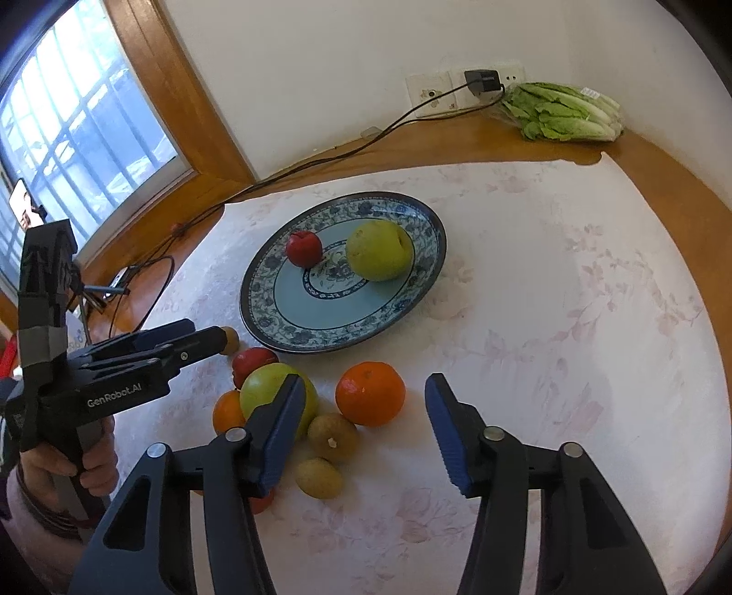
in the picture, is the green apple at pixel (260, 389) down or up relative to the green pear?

Down

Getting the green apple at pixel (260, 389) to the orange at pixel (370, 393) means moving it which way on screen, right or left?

Right

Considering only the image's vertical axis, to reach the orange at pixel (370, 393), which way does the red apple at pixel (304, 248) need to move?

Down

